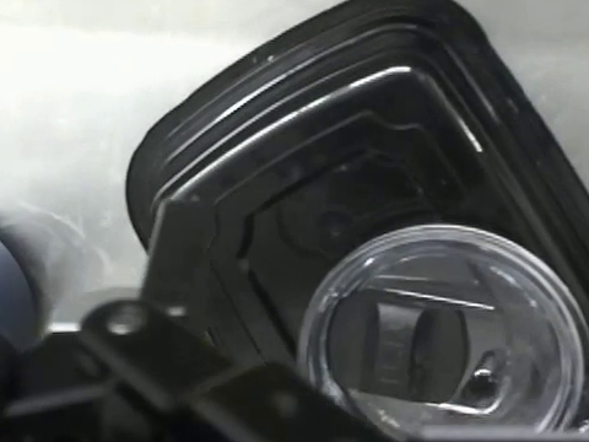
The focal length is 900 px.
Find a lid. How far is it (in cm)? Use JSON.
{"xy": [443, 339], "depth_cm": 28.8}
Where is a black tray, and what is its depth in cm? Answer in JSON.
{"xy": [362, 134], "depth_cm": 29.2}
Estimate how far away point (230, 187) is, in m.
0.301
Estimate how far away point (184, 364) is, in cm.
10.3
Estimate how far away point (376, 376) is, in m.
0.300
